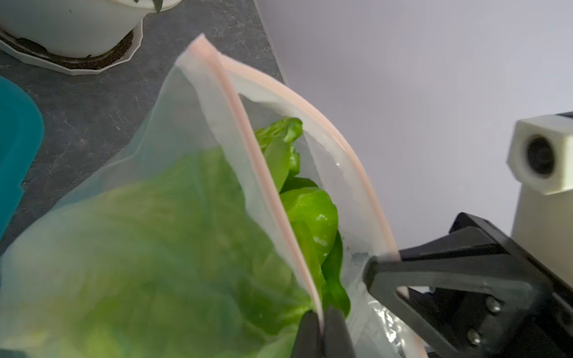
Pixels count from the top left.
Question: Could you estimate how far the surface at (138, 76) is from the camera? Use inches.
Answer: roughly 15.1 in

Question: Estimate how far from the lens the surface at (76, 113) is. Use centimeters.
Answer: roughly 32.8 cm

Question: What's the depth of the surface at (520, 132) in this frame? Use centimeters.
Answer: roughly 12.2 cm

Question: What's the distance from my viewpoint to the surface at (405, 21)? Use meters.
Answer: roughly 0.490 m

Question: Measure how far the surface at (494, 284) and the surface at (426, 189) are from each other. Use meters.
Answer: roughly 0.488 m

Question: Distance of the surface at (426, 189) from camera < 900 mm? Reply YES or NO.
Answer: YES

